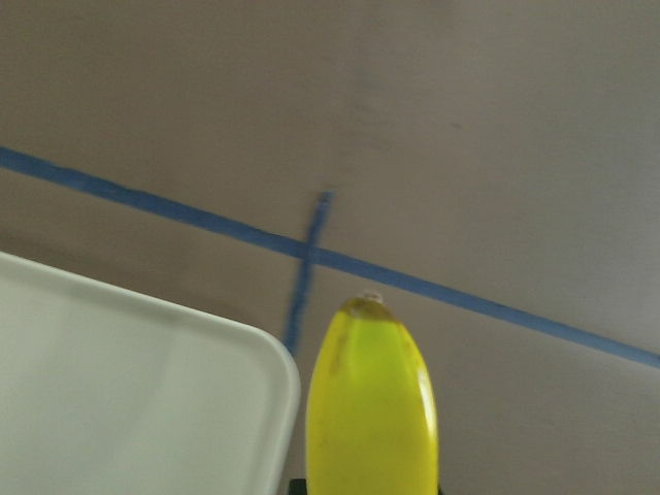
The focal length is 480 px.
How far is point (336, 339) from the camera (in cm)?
13.2
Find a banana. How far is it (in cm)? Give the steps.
Position in the image: (372, 420)
Edge pixels: (308, 395), (432, 395)
Apparent span = 432 - 308 = 124 px
Physical span ≈ 3.4 cm
Distance = focal length * physical span / apparent span = 480 * 3.4 / 124 = 13.2 cm
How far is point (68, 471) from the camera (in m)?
0.246
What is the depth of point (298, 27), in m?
0.296
